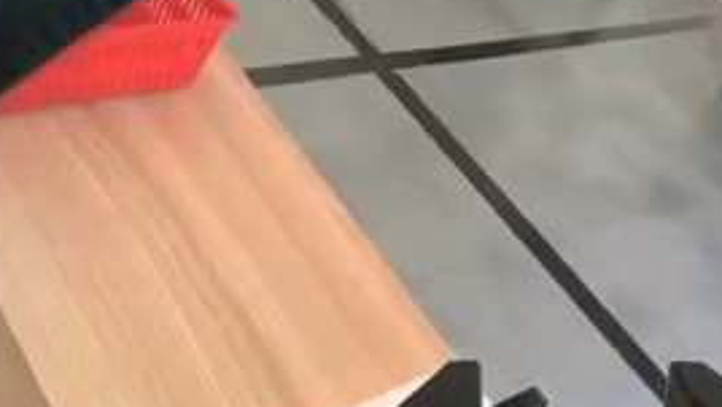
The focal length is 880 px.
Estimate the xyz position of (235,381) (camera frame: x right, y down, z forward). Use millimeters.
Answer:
(-58, 84, 418)

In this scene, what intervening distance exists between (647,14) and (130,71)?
9.178 ft

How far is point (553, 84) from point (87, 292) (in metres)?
2.18

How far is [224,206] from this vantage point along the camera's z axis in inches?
19.63

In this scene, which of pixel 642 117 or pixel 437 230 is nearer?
pixel 437 230

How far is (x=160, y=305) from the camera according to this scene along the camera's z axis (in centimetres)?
43.6

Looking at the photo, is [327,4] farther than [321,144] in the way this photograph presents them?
Yes

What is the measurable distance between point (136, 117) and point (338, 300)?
0.532ft

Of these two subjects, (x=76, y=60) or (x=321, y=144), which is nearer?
(x=76, y=60)

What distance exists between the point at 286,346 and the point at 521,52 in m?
2.22

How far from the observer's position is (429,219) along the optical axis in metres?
1.92

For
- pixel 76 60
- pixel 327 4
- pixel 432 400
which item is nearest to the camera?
pixel 432 400

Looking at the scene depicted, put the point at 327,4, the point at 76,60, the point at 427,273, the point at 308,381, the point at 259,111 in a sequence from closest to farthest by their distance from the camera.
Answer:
1. the point at 308,381
2. the point at 76,60
3. the point at 259,111
4. the point at 427,273
5. the point at 327,4

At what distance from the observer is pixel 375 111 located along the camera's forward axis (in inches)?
83.92

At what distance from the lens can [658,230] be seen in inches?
83.78

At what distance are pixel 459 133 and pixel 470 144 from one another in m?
0.04

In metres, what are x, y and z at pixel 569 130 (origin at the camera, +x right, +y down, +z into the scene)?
(0.563, -0.195, 2.320)

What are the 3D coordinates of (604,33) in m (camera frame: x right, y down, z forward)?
(0.793, -0.549, 2.803)

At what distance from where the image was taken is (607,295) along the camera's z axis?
189.7cm

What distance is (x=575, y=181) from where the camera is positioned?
7.107 feet

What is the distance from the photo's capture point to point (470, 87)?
231.2cm

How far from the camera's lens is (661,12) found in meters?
3.08

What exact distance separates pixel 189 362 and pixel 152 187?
0.12 m
